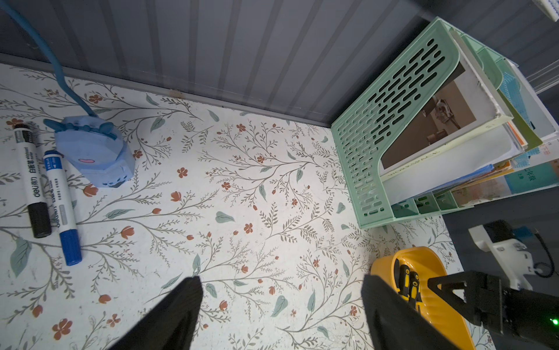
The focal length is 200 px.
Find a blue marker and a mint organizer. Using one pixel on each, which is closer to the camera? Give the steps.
Blue marker: pixel (67, 226), depth ≈ 23.3 cm
Mint organizer: pixel (377, 117), depth ≈ 39.2 cm
Comparison: 23.3 < 39.2
Closer to the camera: blue marker
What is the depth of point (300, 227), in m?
0.375
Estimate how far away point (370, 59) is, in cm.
38.1
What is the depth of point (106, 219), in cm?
26.2
